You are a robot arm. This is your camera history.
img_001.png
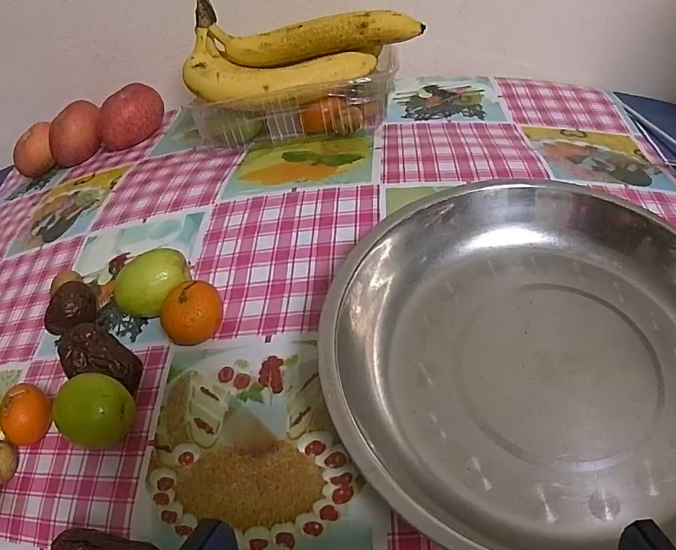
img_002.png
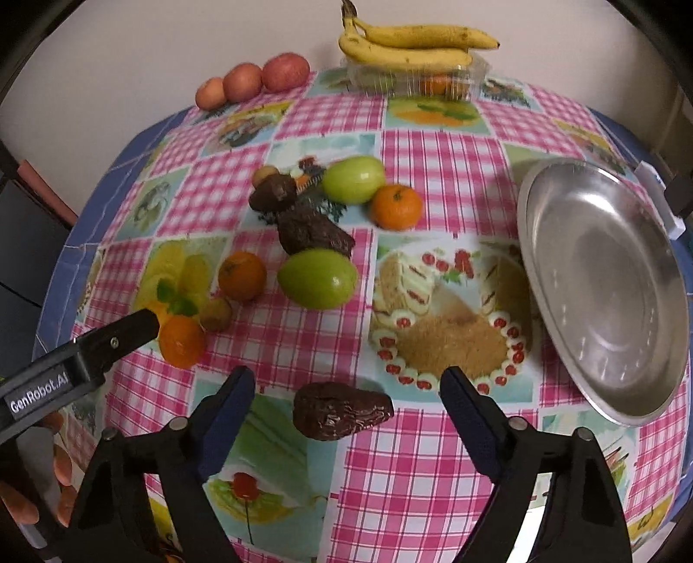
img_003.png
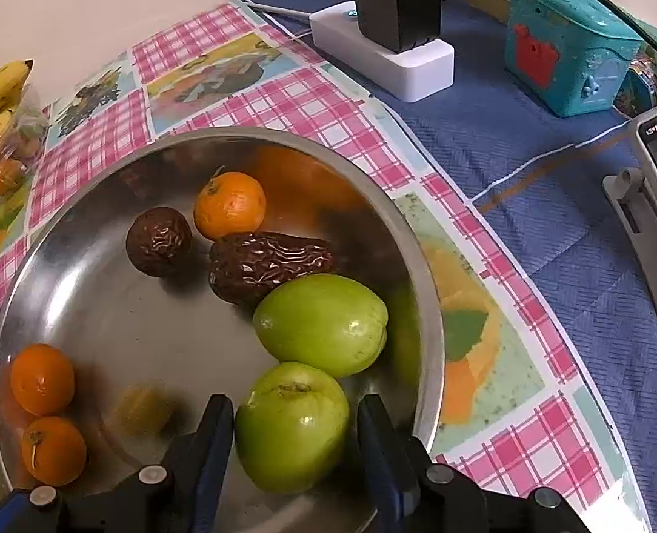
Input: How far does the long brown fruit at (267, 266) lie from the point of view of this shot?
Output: 15.0cm
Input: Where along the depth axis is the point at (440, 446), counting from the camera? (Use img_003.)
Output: 13.1cm
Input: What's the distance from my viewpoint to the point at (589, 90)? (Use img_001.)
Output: 45.1cm
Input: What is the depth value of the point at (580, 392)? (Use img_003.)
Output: 12.9cm
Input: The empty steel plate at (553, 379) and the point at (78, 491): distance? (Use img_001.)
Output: 25.5cm
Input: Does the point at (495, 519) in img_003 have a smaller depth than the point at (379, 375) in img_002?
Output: yep
